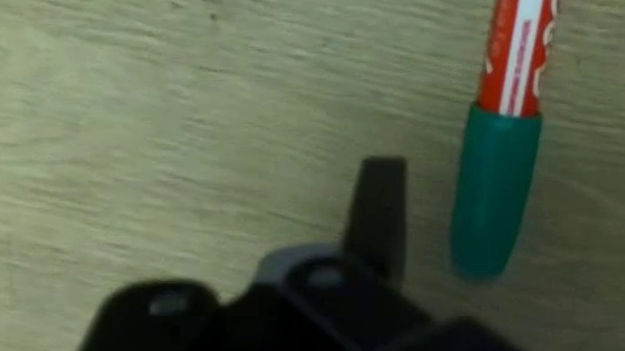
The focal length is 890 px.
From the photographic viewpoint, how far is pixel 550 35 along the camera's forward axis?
245 mm

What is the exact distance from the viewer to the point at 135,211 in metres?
0.27

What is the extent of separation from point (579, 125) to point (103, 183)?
0.14 m

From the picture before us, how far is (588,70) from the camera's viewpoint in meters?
0.25

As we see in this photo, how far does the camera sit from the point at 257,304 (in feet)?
0.40

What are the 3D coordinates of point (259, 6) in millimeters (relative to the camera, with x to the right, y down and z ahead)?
(-14, -47, 251)

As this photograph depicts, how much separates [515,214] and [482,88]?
0.125ft

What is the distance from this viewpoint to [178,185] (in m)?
0.27

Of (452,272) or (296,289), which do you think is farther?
(452,272)

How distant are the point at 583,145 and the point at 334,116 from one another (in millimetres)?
74

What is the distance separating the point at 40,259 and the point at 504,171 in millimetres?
136

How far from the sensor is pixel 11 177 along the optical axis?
270mm

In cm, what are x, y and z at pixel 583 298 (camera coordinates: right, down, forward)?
(8.2, 3.8, 26.4)

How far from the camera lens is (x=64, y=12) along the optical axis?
0.840 ft

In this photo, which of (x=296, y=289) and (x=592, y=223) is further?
(x=592, y=223)

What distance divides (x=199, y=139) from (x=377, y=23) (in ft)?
0.20

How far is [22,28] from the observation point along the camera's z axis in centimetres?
25.8

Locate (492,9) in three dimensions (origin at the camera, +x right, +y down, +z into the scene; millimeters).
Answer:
(51, -48, 247)

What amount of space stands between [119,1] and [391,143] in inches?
3.34

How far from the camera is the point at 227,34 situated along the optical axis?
0.25 m
